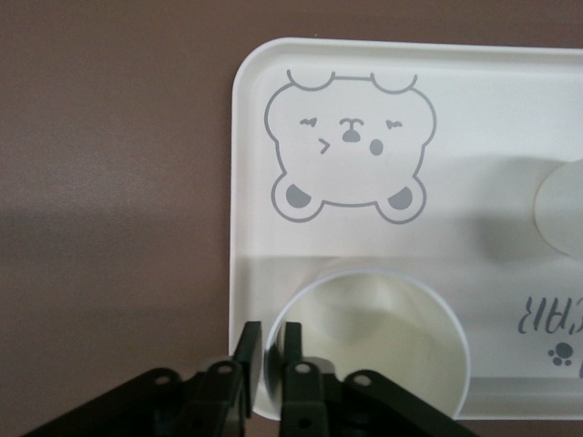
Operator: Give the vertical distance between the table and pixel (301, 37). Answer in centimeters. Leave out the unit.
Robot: 0
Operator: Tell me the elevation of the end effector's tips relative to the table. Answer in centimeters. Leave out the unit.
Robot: 5
